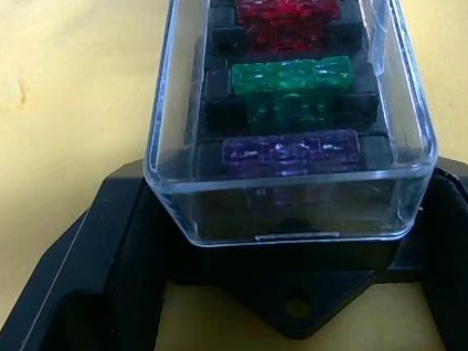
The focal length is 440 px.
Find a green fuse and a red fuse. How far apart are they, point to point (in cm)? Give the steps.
Green fuse: pixel (285, 95), depth ≈ 7.8 cm
Red fuse: pixel (280, 21), depth ≈ 9.5 cm
Gap in the image plane ≈ 1.7 cm
Depth gap = 9.5 - 7.8 = 1.7 cm
Distance = √(gap in the image plane² + depth gap²) = √(1.7² + 1.7²) = 2.4 cm
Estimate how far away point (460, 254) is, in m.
0.067
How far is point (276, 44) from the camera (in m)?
0.095
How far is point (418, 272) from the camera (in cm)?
7.6
